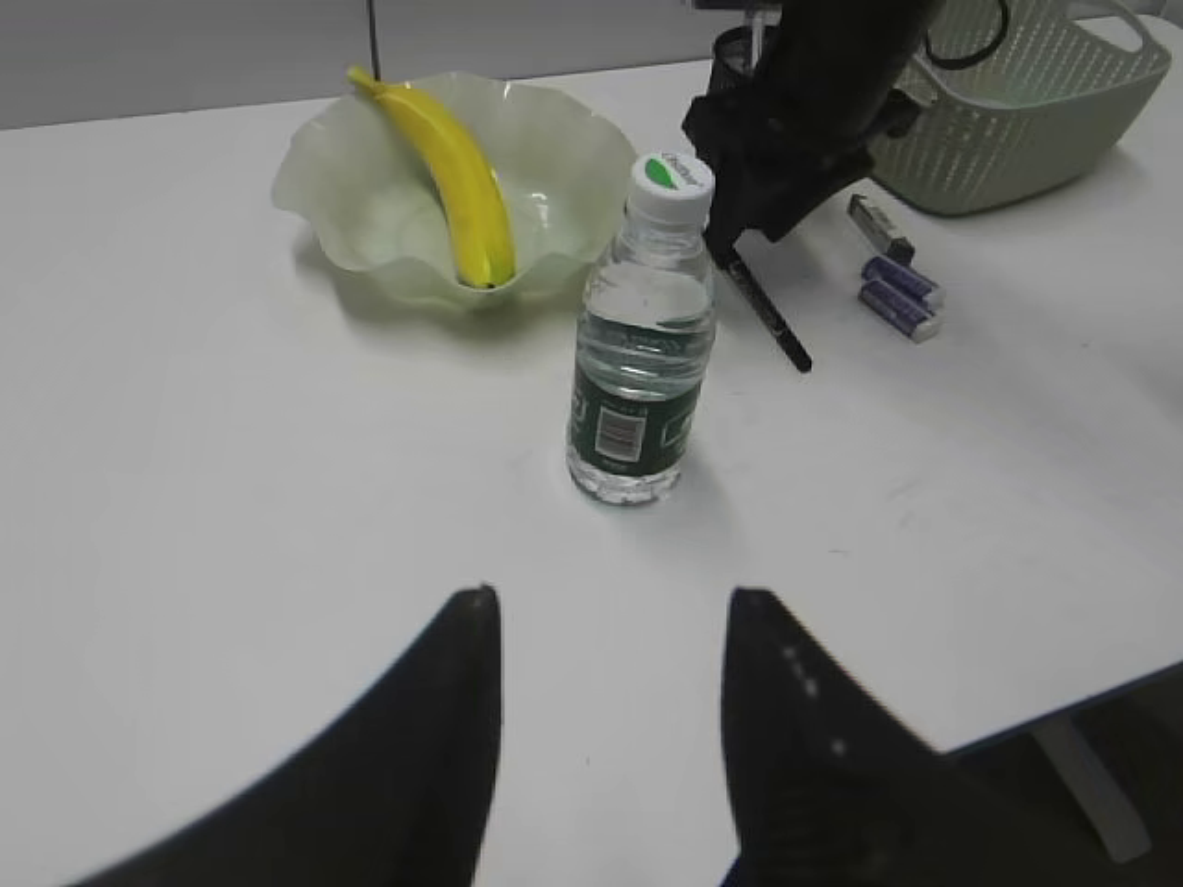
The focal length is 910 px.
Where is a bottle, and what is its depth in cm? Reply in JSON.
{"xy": [647, 322], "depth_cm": 35.9}
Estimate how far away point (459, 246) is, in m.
0.518
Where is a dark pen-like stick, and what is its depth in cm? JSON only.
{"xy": [753, 291], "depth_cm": 55.2}
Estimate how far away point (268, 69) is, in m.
0.650
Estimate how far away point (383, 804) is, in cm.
7.1
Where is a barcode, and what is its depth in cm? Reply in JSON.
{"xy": [618, 433], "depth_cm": 40.0}
